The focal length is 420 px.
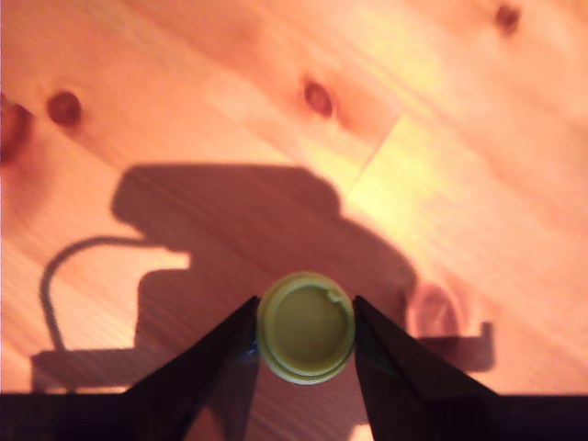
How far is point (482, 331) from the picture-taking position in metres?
0.178

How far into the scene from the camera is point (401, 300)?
0.177 metres

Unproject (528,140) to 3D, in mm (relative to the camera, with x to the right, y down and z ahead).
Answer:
(105, -37, 193)

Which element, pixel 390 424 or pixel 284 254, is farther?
pixel 284 254

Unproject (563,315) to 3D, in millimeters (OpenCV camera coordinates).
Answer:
(115, 41, 182)

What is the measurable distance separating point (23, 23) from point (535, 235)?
9.48 inches

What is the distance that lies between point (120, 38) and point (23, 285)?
0.110 meters

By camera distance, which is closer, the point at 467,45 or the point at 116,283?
the point at 116,283

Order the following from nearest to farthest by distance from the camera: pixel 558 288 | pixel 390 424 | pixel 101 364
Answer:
1. pixel 390 424
2. pixel 101 364
3. pixel 558 288

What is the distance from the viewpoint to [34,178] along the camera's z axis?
0.170 metres

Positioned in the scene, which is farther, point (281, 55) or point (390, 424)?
point (281, 55)

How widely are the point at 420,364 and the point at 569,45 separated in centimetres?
19.3

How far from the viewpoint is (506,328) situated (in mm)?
179

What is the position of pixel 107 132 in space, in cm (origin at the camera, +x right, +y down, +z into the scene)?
(-8.0, -3.7, 17.5)

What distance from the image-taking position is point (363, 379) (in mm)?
116

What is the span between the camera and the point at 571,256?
0.187 meters

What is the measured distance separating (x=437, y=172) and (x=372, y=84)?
50 mm

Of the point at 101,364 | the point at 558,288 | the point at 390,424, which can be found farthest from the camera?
the point at 558,288

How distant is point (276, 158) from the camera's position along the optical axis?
18.1 cm

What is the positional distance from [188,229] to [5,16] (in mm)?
122

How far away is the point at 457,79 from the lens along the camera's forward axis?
194 mm

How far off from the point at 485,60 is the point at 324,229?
0.111m

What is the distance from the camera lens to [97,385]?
0.527 feet
